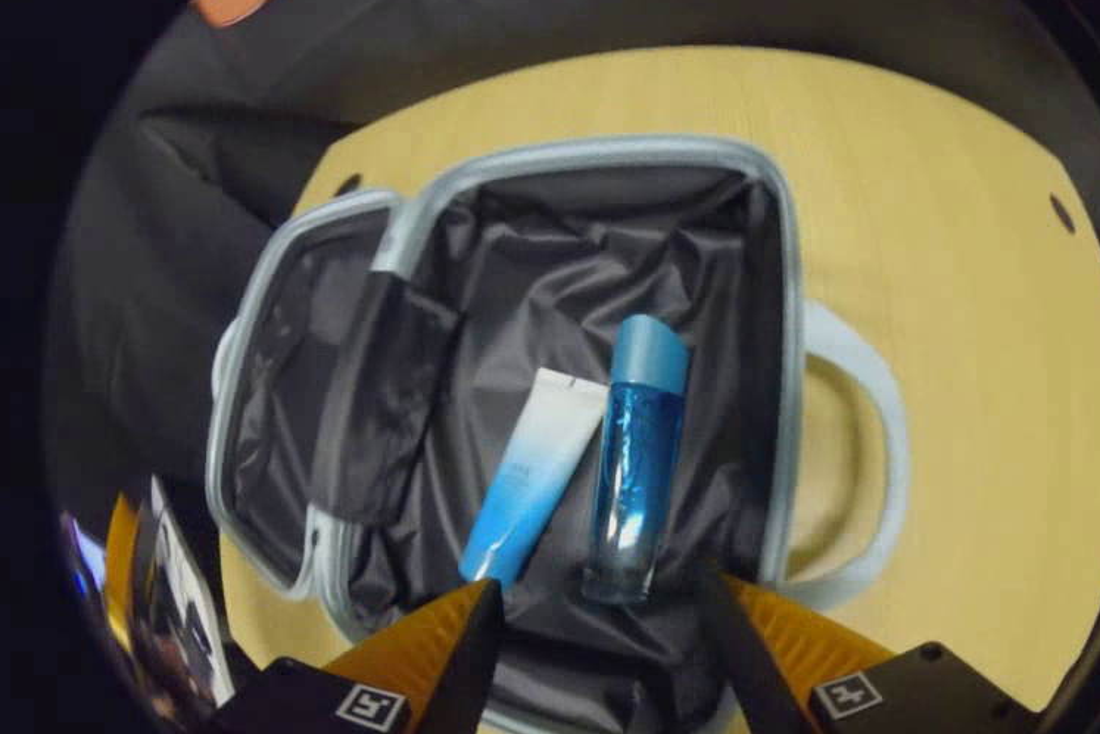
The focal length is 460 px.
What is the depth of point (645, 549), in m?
0.205
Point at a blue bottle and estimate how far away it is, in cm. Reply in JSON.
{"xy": [641, 426], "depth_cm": 21.3}
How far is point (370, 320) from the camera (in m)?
0.229
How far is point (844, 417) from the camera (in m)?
0.233
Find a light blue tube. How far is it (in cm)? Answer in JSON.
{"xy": [563, 411], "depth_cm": 24.5}
